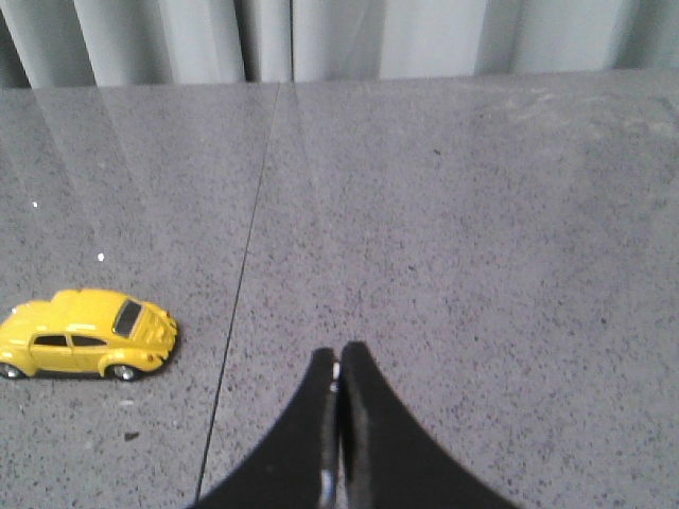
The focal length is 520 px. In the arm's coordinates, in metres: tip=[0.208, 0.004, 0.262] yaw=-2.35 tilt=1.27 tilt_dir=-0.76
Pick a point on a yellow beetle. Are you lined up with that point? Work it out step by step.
Yellow beetle: at (104, 333)
Going straight down, the gripper lands: below the image
Gap right in the image ~ -0.143 m
Gap up in the image ~ 0.127 m
Image right, in the arm's axes = (cos(yaw), sin(yaw)) = (cos(-2.35), sin(-2.35)) = (-0.703, -0.711)
Image up, in the arm's axes = (-sin(yaw), cos(yaw)) = (0.711, -0.703)
Move = gap right * image right + gap up * image up = -0.143 * (-0.703, -0.711) + 0.127 * (0.711, -0.703) = (0.191, 0.012) m
Target = tip + move = (0.208, 0.004) + (0.191, 0.012) = (0.399, 0.016) m
Distance to move = sqrt(0.191**2 + 0.012**2) = 0.191 m
Lined up (within 0.02 m)? 0.191 >= 0.02, so no
